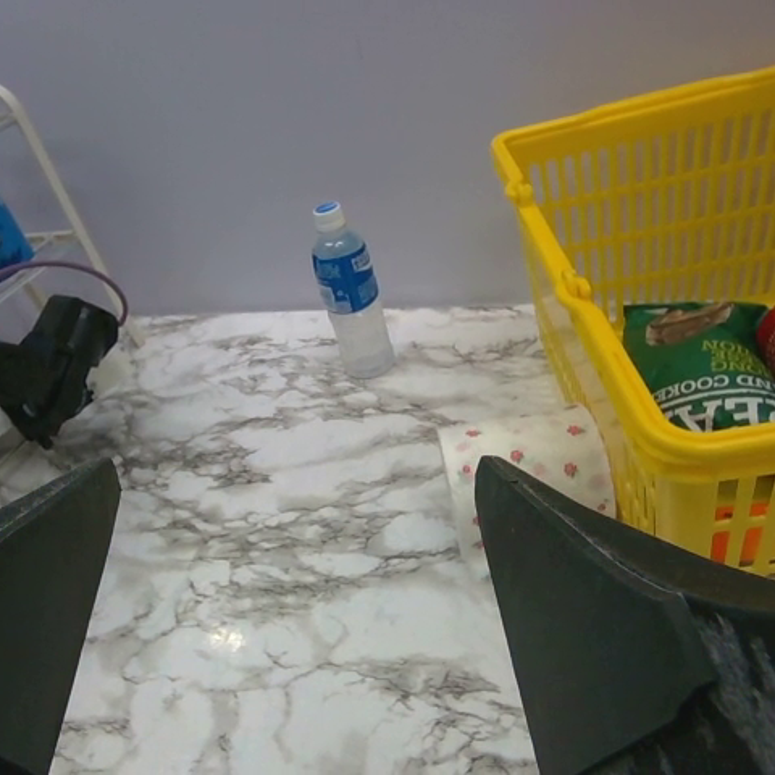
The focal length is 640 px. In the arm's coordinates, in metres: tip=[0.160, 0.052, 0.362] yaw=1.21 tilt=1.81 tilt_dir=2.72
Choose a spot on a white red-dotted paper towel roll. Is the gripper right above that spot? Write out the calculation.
White red-dotted paper towel roll: pixel (559, 448)
Going straight down, the gripper lands: below the image
Gap right in the image: about 0.126 m
Gap up in the image: about 0.244 m
Image right, in the arm's axes = (cos(yaw), sin(yaw)) = (cos(1.21), sin(1.21)) = (0.353, 0.936)
Image up, in the arm's axes = (-sin(yaw), cos(yaw)) = (-0.936, 0.353)
Move = gap right * image right + gap up * image up = 0.126 * (0.353, 0.936) + 0.244 * (-0.936, 0.353) = (-0.184, 0.204) m
Goal = tip + move = (0.160, 0.052) + (-0.184, 0.204) = (-0.024, 0.256) m
Distance to move = sqrt((-0.184)^2 + 0.204^2) = 0.275 m
Lined up (within 0.02 m)? 0.275 >= 0.02, so no
